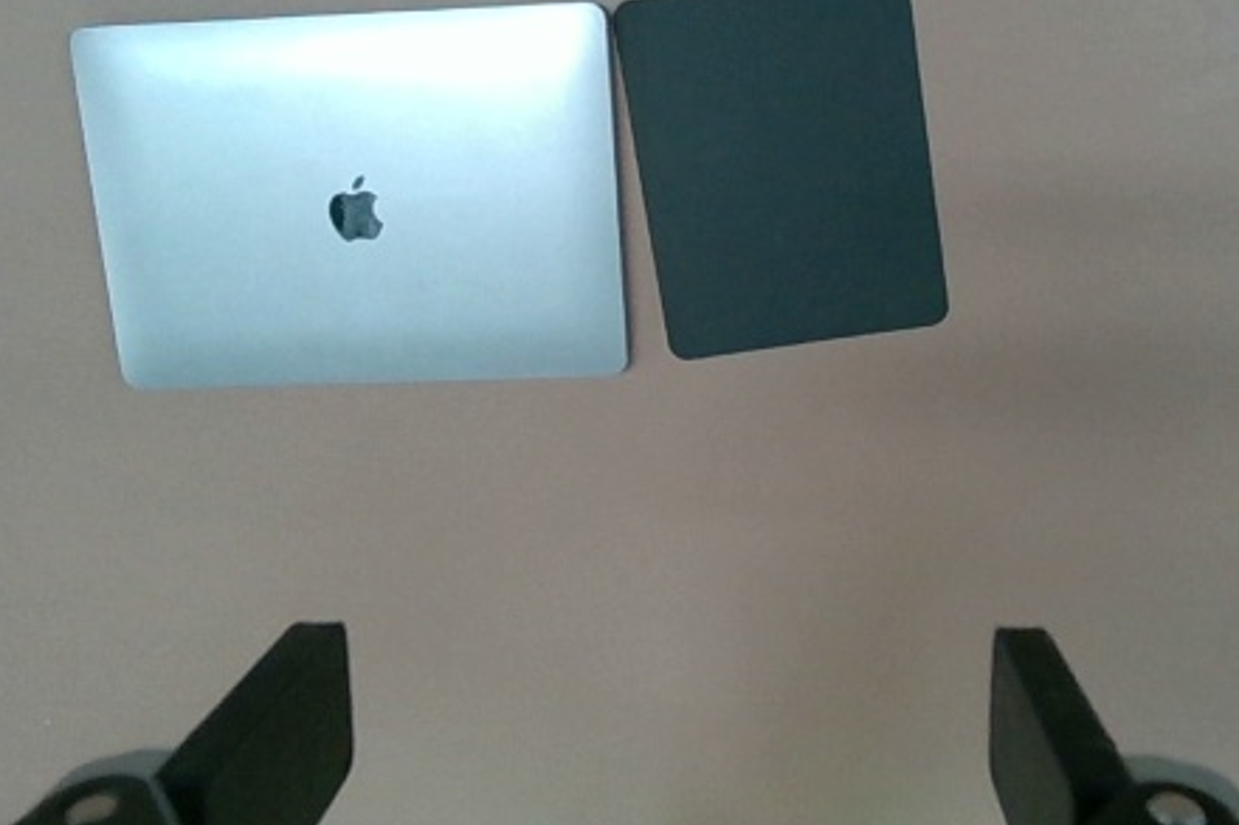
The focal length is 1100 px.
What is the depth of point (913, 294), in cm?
63.3
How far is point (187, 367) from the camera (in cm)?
65.1
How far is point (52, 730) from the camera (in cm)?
70.2
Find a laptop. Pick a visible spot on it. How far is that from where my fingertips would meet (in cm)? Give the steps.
Where the fingertips would meet: at (669, 683), depth ≈ 16.4 cm
Laptop: at (339, 195), depth ≈ 62.5 cm
Ahead = object depth - fingertip depth = 62.5 - 16.4 = 46.1 cm
Right of the fingertips ≈ -21.9 cm
Down from the fingertips ≈ -10.6 cm
Straight-line distance = √(ahead² + right² + down²) = √(46.1² + (-21.9)² + (-10.6)²) = 52.1 cm
